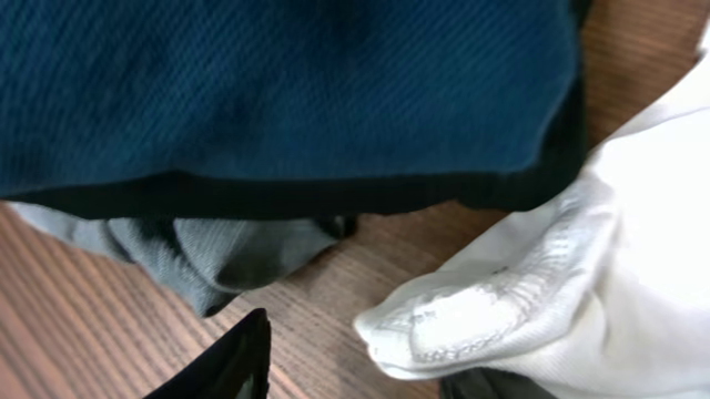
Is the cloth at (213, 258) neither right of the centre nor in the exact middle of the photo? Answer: yes
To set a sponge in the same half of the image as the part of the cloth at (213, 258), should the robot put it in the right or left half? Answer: left
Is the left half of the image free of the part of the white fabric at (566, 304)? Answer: yes
